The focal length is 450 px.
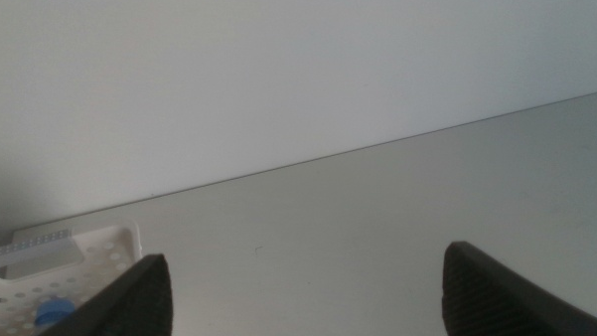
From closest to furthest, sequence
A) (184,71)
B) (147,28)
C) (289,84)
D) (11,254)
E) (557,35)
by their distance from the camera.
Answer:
(11,254) < (147,28) < (184,71) < (289,84) < (557,35)

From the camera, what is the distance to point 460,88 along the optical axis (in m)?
0.609

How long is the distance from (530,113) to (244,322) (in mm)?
512

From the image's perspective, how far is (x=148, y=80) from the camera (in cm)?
48.9

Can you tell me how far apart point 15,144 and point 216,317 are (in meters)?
0.295

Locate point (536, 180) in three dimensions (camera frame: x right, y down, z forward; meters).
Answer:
(0.309, 0.016, 0.587)

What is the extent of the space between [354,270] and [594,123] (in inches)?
16.74

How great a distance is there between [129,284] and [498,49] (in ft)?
1.929

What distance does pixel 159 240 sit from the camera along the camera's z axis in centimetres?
56.4

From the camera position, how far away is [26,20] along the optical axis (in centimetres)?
41.7

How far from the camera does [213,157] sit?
0.590m

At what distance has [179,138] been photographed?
0.553 metres

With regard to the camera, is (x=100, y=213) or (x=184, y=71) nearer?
(x=184, y=71)

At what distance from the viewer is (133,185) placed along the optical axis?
0.589 metres

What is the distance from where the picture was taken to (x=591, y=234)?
0.526m

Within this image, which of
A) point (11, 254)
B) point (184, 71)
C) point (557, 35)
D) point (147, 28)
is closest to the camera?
point (11, 254)

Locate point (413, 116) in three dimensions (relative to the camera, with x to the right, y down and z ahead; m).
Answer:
(0.160, -0.071, 0.625)

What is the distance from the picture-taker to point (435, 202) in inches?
22.71

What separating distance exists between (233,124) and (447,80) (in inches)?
11.22

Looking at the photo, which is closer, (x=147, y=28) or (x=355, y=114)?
(x=147, y=28)

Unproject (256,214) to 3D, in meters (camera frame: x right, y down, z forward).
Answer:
(-0.054, 0.060, 0.583)

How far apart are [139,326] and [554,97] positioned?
0.719 meters
